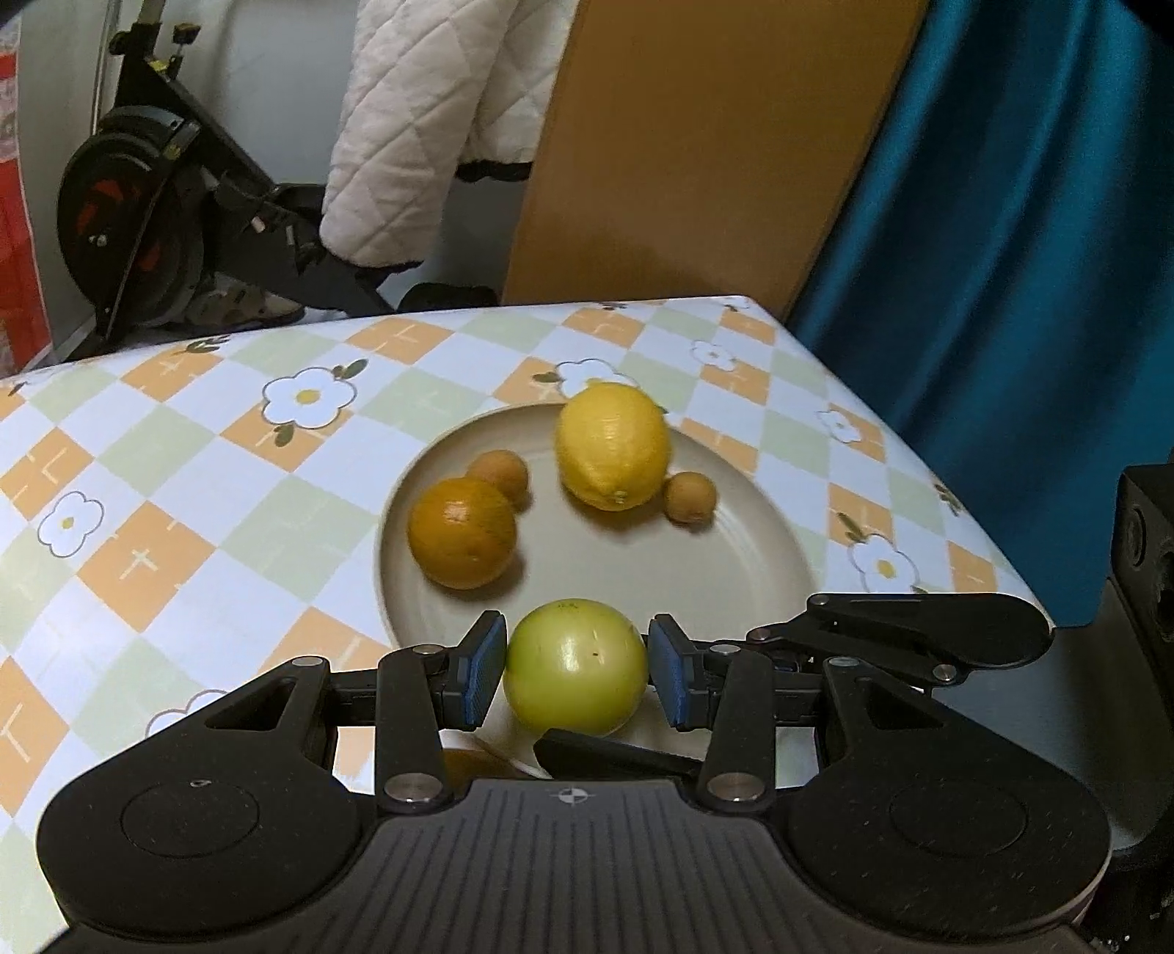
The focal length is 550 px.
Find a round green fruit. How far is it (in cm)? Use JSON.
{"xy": [577, 665], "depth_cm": 14.1}
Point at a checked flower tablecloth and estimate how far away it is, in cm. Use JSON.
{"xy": [184, 471], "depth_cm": 22.7}
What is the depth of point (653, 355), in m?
0.396
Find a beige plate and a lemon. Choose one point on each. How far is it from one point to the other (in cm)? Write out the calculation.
Beige plate: at (661, 578), depth: about 25.2 cm
Lemon: at (611, 445), depth: about 23.8 cm
Offset in the image plane: about 6.5 cm
Depth offset = 25.2 - 23.8 = 1.4 cm
Total distance = sqrt(offset in the image plane^2 + depth offset^2) = sqrt(6.5^2 + 1.4^2) = 6.6 cm
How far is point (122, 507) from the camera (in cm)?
20.2
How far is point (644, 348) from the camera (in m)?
0.402
